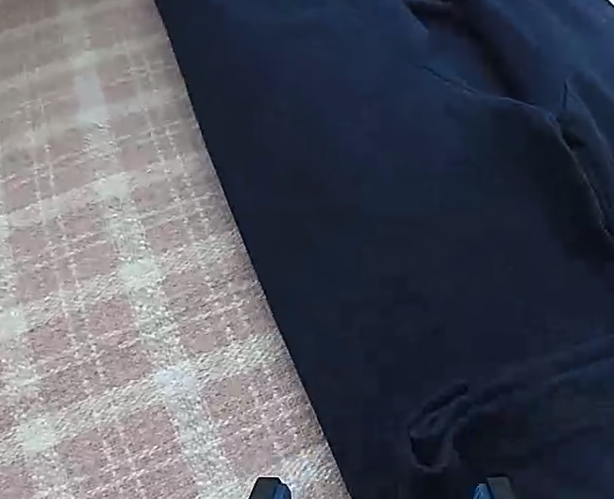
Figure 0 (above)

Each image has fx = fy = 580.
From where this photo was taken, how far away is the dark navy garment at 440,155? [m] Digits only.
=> 0.23
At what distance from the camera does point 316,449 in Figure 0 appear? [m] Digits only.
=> 0.17
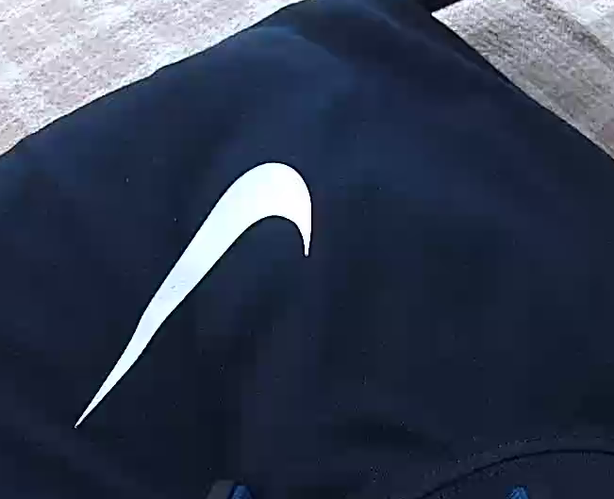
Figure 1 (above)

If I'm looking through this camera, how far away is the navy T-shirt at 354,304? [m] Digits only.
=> 0.15
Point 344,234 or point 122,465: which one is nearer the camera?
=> point 122,465
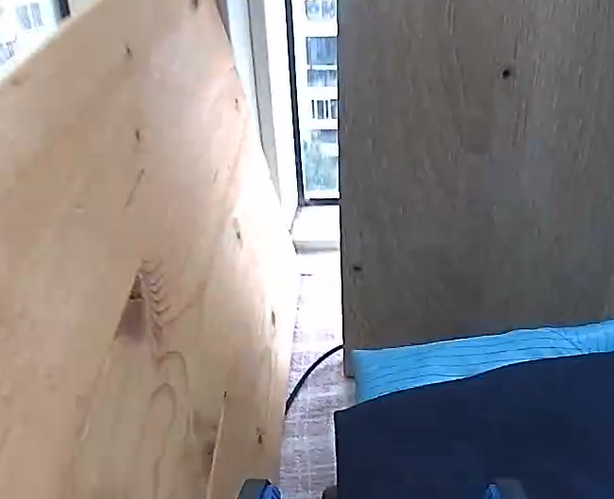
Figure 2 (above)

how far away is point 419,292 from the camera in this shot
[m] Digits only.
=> 0.38
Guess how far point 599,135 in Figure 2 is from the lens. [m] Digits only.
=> 0.31
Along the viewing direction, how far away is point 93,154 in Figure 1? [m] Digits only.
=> 0.16
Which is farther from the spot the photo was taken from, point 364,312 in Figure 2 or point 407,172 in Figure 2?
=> point 364,312 in Figure 2
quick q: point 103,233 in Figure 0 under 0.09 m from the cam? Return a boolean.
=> false
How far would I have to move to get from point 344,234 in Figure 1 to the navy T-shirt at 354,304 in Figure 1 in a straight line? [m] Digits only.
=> 0.02
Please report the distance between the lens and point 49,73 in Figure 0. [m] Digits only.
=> 0.25
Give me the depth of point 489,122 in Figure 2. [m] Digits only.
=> 0.31
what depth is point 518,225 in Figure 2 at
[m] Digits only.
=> 0.35
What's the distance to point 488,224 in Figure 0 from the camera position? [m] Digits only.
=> 0.21
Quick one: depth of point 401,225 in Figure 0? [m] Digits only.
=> 0.21
